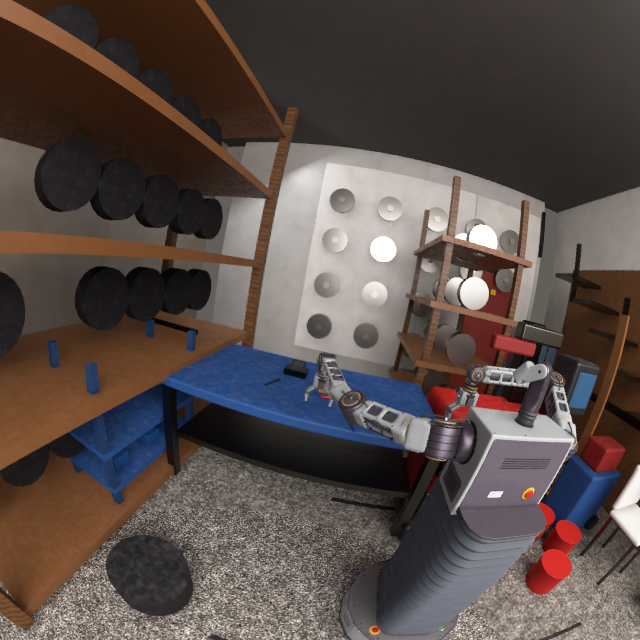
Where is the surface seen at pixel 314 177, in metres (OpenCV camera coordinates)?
(-0.097, -2.525, 4.457)

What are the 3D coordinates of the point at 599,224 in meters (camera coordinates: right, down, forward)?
(4.611, -1.576, 2.677)

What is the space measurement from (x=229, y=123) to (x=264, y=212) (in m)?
1.054

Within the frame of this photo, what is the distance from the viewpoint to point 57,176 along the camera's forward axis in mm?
815

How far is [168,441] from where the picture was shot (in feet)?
5.337

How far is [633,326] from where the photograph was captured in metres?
1.618

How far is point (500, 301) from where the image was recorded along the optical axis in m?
4.179

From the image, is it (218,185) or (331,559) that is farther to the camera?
(218,185)

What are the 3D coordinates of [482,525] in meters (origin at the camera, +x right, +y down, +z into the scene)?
(0.440, 0.556, 0.510)

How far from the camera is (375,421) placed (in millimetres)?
826

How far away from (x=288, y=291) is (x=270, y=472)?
331.0cm

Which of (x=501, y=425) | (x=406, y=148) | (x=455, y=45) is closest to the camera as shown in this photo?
(x=501, y=425)

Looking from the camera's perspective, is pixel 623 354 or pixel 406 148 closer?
pixel 623 354

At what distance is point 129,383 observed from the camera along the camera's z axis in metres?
1.217

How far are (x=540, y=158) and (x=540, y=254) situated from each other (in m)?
1.439

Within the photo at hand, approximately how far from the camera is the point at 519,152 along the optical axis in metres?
2.700

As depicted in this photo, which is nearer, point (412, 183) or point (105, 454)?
point (105, 454)

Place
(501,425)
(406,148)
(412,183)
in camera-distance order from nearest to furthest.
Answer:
(501,425)
(406,148)
(412,183)

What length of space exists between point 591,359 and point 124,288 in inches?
193.81

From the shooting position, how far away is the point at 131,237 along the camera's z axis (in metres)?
3.112

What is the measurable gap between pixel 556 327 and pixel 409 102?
14.846ft

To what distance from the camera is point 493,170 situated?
3.537 meters

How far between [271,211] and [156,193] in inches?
48.31
